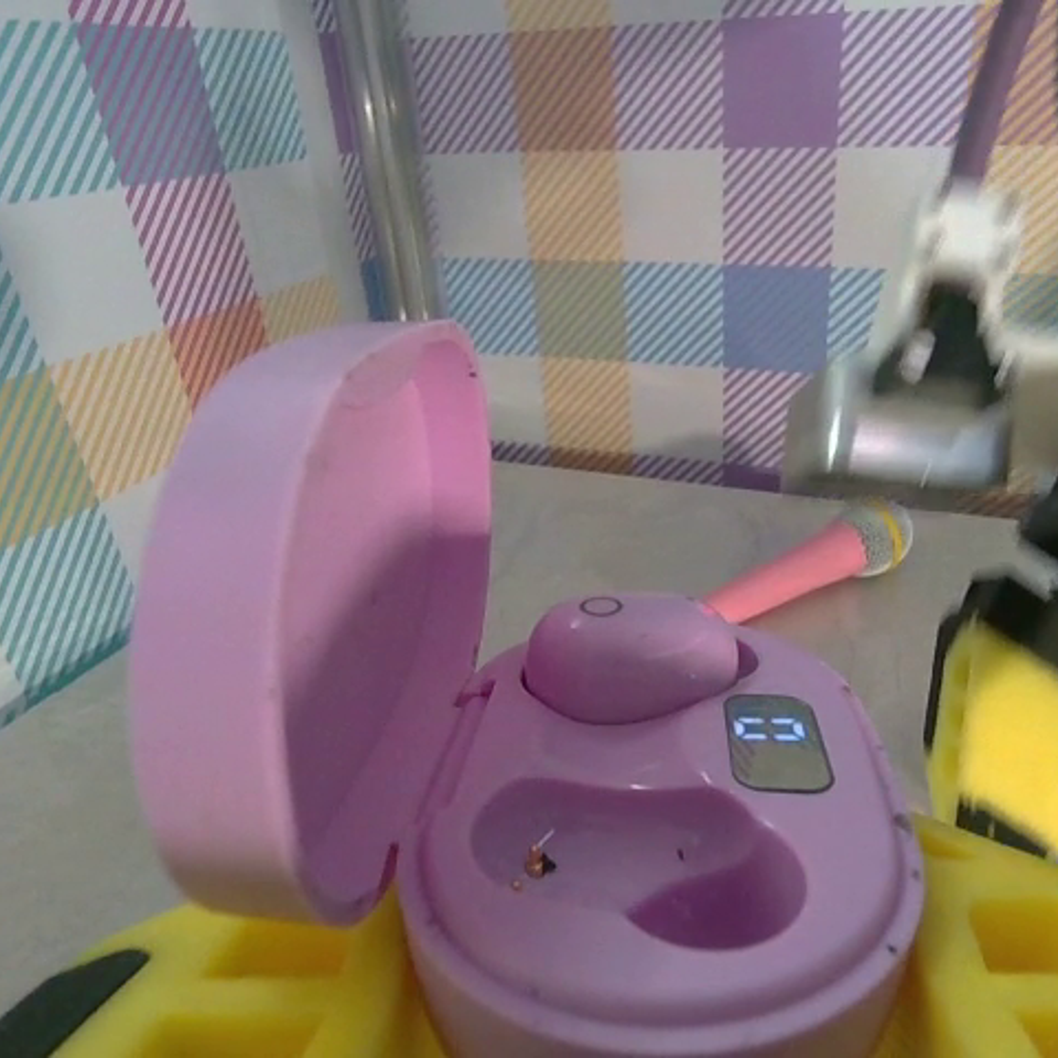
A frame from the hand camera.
Is a left pan the correct fix for the pink-lilac oval plastic charging case located at (719, 902) being off-centre? Format: JSON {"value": "no"}
Going by the picture, should the pink-lilac oval plastic charging case located at (719, 902) be shifted right or left to make it more off-centre? Format: JSON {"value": "right"}
